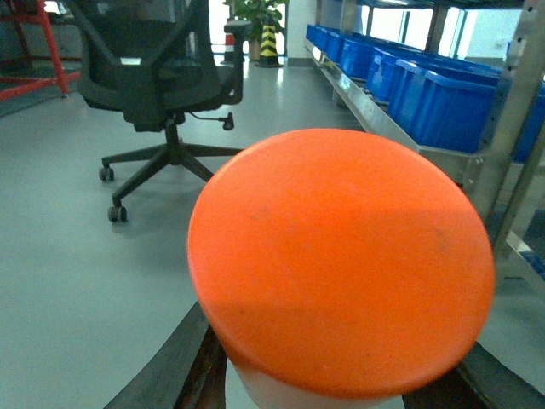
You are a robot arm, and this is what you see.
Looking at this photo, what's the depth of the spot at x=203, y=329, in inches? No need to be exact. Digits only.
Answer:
3
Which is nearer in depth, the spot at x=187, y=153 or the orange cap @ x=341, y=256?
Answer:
orange cap @ x=341, y=256
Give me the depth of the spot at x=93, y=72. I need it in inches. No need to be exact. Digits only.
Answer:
43
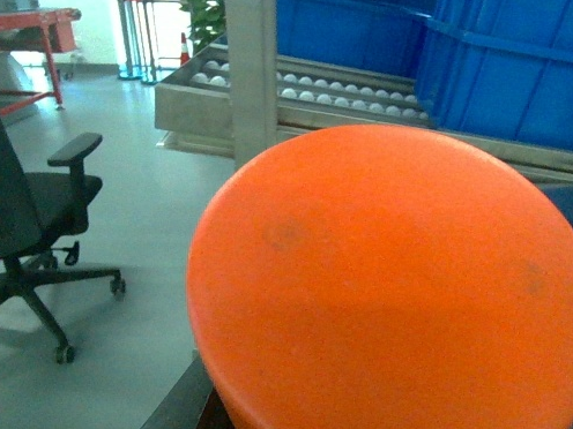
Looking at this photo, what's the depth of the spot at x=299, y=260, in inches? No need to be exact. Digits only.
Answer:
3
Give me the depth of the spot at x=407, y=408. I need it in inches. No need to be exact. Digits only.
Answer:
2
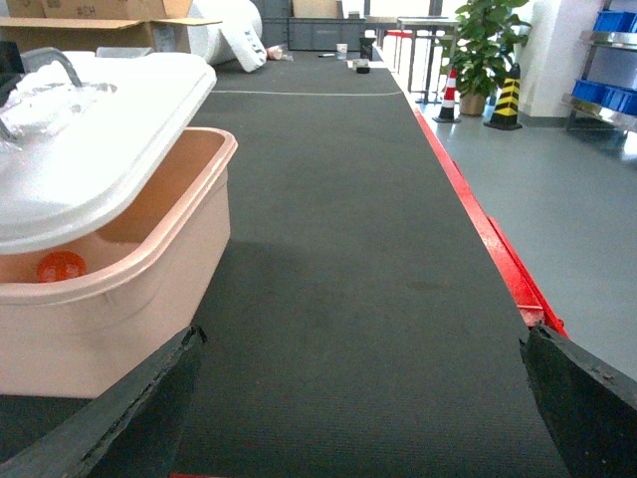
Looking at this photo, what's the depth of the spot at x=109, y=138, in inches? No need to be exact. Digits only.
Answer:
12
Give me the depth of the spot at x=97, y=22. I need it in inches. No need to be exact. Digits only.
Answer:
42
